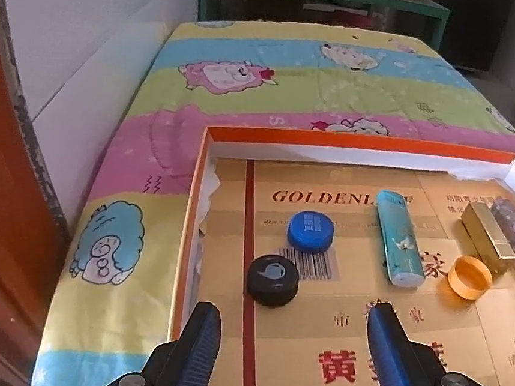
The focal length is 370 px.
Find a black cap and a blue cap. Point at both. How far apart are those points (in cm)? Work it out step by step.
Black cap: at (272, 280), depth ≈ 20.5 cm
Blue cap: at (310, 230), depth ≈ 23.6 cm
Gap in the image plane ≈ 3.4 cm
Depth gap = 23.6 − 20.5 = 3.1 cm
Total distance = √(gap in the image plane² + depth gap²) = √(3.4² + 3.1²) = 4.6 cm
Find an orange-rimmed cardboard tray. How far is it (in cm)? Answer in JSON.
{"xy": [364, 140], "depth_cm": 30.4}
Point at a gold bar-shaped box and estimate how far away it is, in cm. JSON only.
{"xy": [487, 229], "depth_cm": 25.4}
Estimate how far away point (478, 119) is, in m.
0.443
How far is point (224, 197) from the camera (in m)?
0.273
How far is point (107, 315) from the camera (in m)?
0.193
